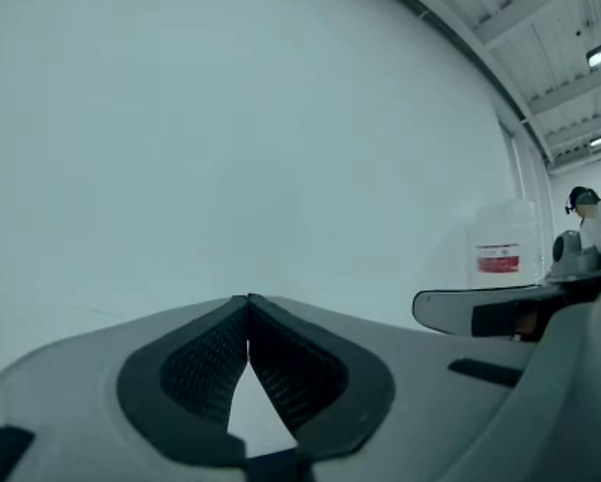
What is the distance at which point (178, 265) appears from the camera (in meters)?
0.39

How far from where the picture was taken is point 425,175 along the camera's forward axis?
77.0 cm

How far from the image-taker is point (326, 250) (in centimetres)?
55.8

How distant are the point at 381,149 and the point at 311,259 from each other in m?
0.40

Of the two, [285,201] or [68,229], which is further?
[285,201]

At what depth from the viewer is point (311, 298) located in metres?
0.54

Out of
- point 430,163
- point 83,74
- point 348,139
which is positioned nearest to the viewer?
point 83,74

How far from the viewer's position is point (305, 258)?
52.9 centimetres

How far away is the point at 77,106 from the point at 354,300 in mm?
780

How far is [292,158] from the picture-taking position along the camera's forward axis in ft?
1.66

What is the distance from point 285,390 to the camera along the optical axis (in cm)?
10.0

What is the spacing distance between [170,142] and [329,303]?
506mm

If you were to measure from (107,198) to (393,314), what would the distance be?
0.78 metres

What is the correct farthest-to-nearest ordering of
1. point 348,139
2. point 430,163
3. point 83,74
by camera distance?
point 430,163 → point 348,139 → point 83,74

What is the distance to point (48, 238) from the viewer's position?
0.26 meters

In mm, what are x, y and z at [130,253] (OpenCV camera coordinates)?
(-298, 38, 342)

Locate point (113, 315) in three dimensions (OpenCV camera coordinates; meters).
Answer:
(-0.323, 0.158, 0.333)

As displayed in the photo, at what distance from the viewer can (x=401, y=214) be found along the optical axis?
2.289 ft

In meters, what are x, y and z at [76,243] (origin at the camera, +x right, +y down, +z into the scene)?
(-0.388, 0.029, 0.288)

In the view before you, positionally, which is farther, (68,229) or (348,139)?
(348,139)

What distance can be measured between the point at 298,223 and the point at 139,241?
333 millimetres

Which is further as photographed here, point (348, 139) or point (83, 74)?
point (348, 139)

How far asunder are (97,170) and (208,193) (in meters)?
0.22
